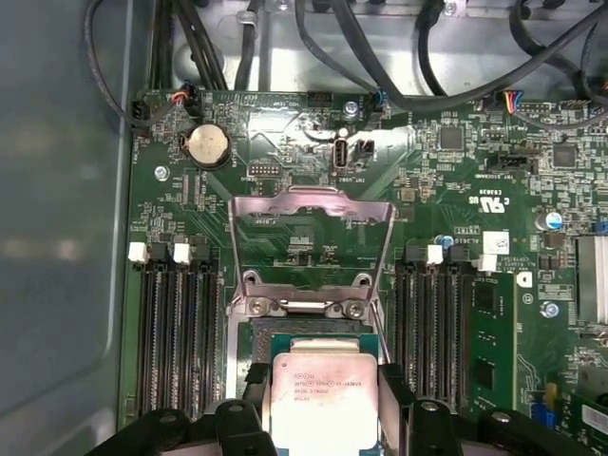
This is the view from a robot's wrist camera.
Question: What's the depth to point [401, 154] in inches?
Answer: 7.5

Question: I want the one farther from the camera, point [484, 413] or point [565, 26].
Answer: point [565, 26]

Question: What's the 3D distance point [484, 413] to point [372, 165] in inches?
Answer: 4.8

